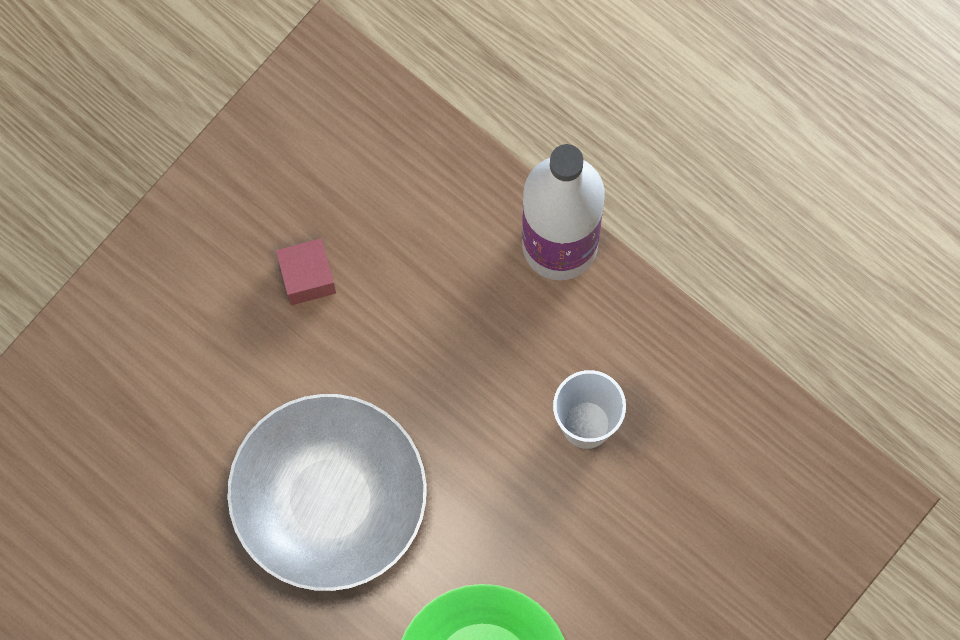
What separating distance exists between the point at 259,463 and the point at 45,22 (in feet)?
3.549

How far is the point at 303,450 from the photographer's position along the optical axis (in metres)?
2.677

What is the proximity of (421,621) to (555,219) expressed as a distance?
0.418 m

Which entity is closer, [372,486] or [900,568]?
[372,486]

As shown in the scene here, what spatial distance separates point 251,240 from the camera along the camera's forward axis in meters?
2.731

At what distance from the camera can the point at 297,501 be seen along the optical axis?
2669 millimetres

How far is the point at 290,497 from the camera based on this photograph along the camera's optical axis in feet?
8.758

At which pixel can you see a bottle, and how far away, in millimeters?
[562,214], 2514 millimeters

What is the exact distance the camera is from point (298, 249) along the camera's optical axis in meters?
2.680

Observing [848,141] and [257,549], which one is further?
[848,141]

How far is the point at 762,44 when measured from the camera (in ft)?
11.559

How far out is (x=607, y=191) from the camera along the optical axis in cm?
348.2

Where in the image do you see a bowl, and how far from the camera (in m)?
[327,492], 2.670 m

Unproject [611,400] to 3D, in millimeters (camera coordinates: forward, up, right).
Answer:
(2639, -78, 127)

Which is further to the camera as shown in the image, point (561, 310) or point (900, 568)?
point (900, 568)

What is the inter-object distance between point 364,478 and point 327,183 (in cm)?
30.4

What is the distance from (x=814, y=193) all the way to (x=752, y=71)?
180 millimetres

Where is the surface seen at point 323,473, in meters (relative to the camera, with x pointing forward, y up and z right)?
(2.674, -0.150, -0.153)

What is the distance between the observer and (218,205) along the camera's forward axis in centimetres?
273.9
